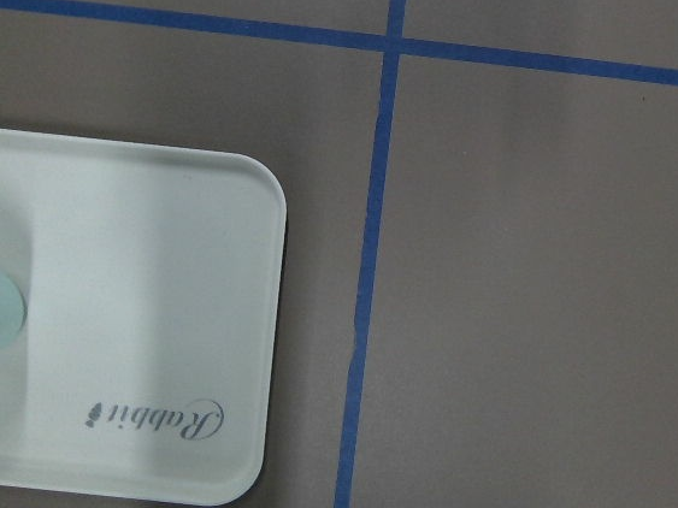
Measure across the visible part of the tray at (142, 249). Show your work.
Actual size ≈ 16.3 cm
Opposite edges: (26, 310), (273, 334)
Size in the image = √((273 − 26)² + (334 − 310)²) = 248 px
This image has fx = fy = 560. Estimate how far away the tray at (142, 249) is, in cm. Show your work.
Depth = focal length × actual size / size in the image = 560 × 16.3 / 248 = 36.8 cm
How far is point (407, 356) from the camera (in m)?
0.365
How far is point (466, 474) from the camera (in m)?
0.368
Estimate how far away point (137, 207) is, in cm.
35.9
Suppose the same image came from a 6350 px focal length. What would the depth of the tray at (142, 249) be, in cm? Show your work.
Depth = focal length × actual size / size in the image = 6350 × 16.3 / 248 = 417.4 cm
